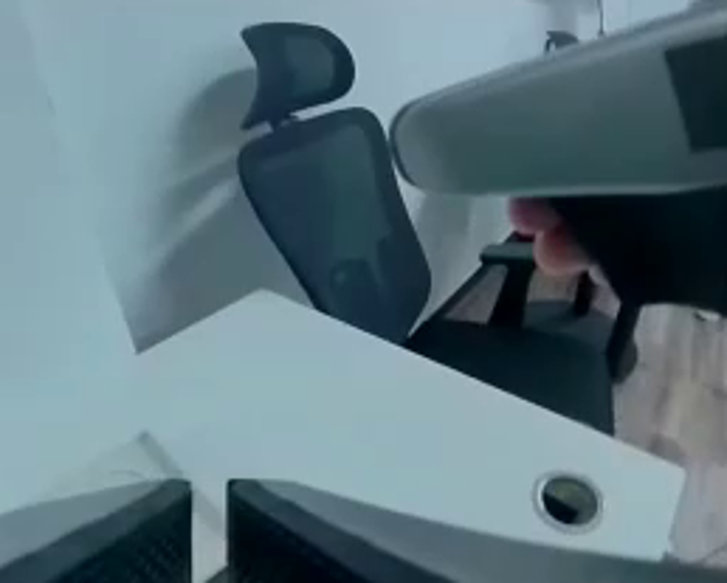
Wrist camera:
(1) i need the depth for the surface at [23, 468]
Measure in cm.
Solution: 37.0 centimetres.
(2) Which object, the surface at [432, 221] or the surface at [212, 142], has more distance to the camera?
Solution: The surface at [432, 221].
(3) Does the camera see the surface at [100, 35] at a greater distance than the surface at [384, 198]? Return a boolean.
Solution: False
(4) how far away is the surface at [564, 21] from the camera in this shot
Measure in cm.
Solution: 262.7 centimetres.
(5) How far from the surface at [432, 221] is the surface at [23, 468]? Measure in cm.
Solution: 145.4 centimetres.
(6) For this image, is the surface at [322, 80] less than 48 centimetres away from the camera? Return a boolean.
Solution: False
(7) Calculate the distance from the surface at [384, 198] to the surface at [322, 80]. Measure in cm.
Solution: 29.9 centimetres.
